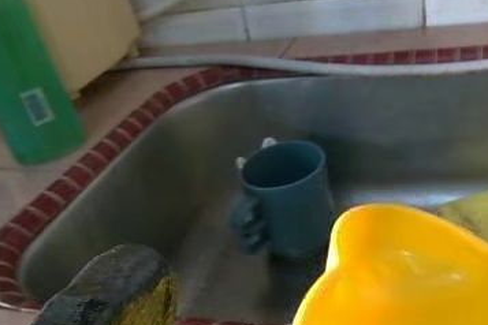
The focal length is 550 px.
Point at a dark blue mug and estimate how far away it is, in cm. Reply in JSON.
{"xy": [283, 213], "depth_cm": 49.7}
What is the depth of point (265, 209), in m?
0.50
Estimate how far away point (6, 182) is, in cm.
42.9
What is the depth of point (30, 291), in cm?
34.1
